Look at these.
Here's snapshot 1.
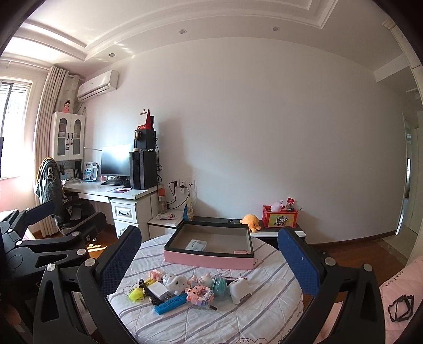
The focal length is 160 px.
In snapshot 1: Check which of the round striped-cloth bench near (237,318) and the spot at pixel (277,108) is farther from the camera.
the spot at pixel (277,108)

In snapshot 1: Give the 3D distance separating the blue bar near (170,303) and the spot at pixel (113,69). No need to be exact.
2.8 m

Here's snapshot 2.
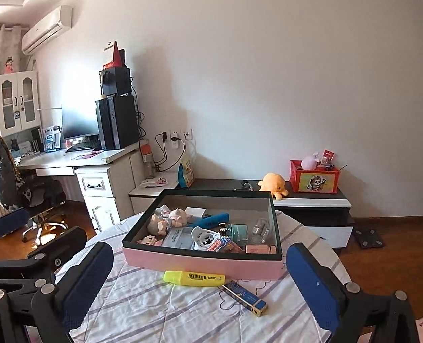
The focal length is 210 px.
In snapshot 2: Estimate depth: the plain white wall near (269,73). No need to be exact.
1.3 m

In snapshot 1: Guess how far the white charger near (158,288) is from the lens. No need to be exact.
0.3 m

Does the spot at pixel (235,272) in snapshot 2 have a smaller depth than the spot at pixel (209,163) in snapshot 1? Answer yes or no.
yes

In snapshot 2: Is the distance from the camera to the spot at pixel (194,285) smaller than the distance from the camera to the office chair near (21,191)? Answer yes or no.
yes

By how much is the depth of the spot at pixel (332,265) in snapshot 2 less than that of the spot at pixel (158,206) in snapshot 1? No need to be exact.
1.4 m

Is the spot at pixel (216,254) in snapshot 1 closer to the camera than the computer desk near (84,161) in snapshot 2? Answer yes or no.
yes

